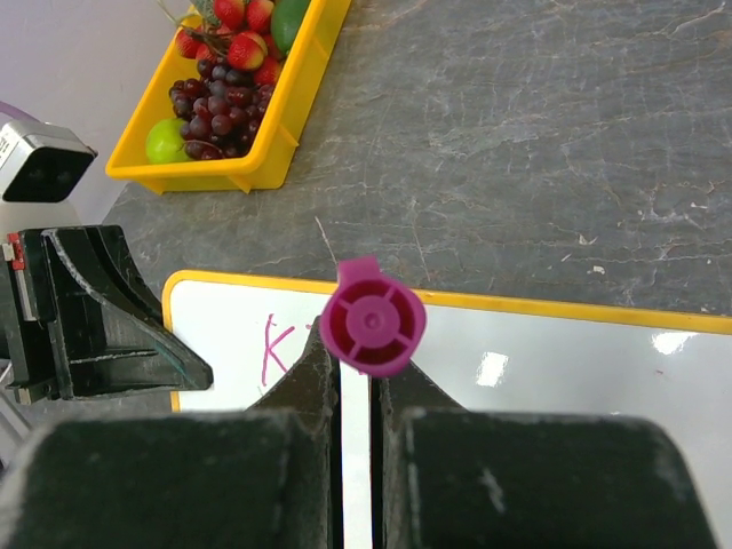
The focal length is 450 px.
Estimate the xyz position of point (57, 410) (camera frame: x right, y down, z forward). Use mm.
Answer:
(-338, 149, 489)

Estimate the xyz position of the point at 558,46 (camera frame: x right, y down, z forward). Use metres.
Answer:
(0.177, -0.208, 0.402)

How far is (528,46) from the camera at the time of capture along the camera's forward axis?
41.7 centimetres

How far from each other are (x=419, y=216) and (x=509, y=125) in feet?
0.370

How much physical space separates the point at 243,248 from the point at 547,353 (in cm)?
35.9

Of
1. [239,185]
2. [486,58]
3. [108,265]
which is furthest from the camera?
[239,185]

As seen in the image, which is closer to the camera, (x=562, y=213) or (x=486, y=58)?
(x=562, y=213)

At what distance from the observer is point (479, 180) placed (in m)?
0.380

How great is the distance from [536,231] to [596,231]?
4.1 centimetres

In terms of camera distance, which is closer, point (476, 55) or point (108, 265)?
point (108, 265)

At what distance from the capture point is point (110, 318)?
0.256 metres

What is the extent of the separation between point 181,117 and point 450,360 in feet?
1.675

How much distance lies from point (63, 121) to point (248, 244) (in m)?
0.356

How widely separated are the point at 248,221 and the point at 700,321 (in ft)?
1.363

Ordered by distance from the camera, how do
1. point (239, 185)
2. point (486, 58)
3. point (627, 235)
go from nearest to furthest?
point (627, 235) < point (486, 58) < point (239, 185)

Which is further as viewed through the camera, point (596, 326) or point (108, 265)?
point (108, 265)

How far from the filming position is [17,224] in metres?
0.246

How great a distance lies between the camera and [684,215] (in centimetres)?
29.9

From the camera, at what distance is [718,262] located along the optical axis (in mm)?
279

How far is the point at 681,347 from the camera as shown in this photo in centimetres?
15.6

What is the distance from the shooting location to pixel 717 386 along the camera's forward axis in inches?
6.03

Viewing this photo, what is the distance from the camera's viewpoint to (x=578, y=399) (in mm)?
173

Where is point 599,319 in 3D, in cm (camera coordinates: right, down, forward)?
(8.8, 1.7, 16.5)
